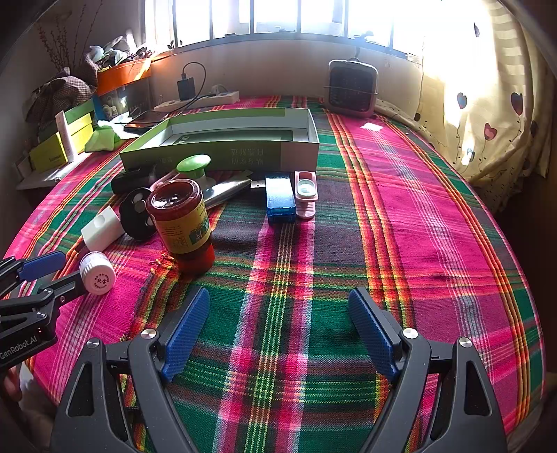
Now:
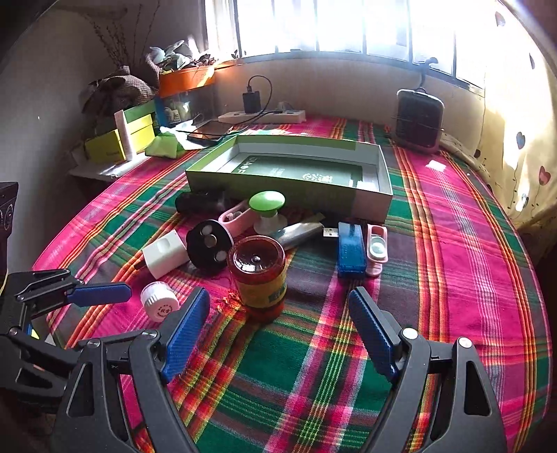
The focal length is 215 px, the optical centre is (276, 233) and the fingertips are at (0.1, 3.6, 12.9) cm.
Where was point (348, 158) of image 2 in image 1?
[279, 125]
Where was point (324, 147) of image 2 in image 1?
[254, 117]
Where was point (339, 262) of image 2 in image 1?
[268, 207]
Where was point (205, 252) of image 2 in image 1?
[137, 219]
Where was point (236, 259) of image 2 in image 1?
[154, 202]
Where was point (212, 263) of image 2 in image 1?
[145, 229]
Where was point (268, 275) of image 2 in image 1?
[183, 208]
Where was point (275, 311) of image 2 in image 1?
[204, 259]
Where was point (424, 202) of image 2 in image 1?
[358, 154]
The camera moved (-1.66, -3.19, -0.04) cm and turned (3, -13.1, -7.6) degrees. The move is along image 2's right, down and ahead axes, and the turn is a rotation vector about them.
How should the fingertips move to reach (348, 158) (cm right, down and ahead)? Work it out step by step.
Match in image 1: (279, 125)
Lens distortion: too large to triangulate
Depth ≈ 31.1 cm
Right of the camera ≈ 11.3 cm
Down from the camera ≈ -11.8 cm
Offset = (right, down, depth) - fingertips = (11.3, -11.8, 31.1) - (0.1, 3.6, 12.9) = (11.2, -15.4, 18.2) cm
Is that point where the fingertips would close? no
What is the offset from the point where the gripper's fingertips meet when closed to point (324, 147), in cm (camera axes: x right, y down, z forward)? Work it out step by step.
Match in image 1: (254, 117)
Lens distortion: too large to triangulate
Depth ≈ 31.3 cm
Right of the camera ≈ 7.5 cm
Down from the camera ≈ -13.6 cm
Offset = (right, down, depth) - fingertips = (7.5, -13.6, 31.3) - (0.1, 3.6, 12.9) = (7.4, -17.2, 18.4) cm
Is that point where the fingertips would close? no
